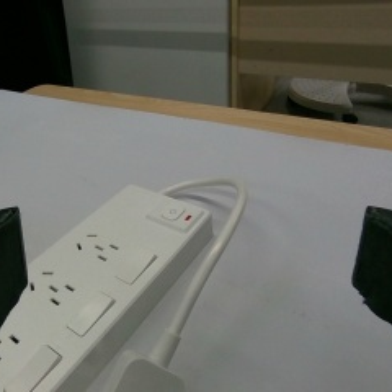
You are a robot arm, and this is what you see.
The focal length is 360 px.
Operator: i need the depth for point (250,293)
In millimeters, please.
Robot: 246 millimeters
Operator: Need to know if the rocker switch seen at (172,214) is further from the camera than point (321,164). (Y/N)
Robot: N
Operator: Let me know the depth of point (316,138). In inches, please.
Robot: 17.4 inches
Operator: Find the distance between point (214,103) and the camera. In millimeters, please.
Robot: 1559 millimeters
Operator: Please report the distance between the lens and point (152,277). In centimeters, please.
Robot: 22.8 centimeters
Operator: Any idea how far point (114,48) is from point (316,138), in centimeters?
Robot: 134.6 centimeters
